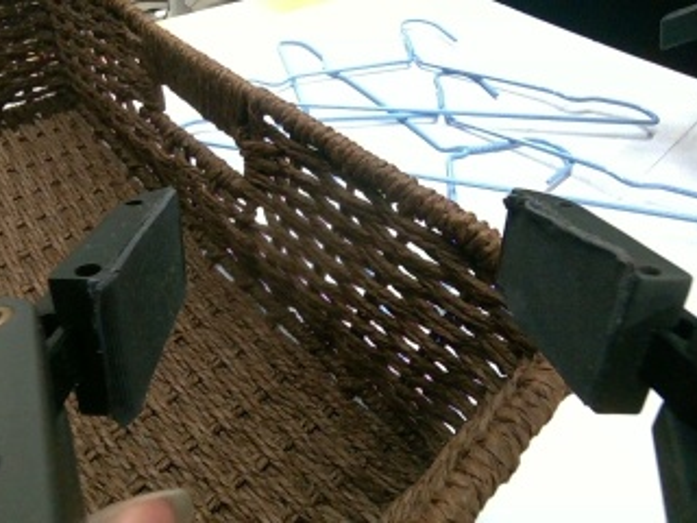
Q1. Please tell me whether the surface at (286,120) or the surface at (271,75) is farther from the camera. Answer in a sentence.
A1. That would be the surface at (271,75).

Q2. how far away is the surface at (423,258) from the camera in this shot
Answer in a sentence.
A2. That's 16.8 cm.

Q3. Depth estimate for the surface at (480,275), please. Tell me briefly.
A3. Roughly 15.6 cm.

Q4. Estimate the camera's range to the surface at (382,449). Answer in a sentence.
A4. The depth is 21.2 cm.

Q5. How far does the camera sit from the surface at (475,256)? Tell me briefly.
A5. Depth: 15.2 cm.

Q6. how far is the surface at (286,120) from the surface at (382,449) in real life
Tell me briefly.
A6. Roughly 14.8 cm.

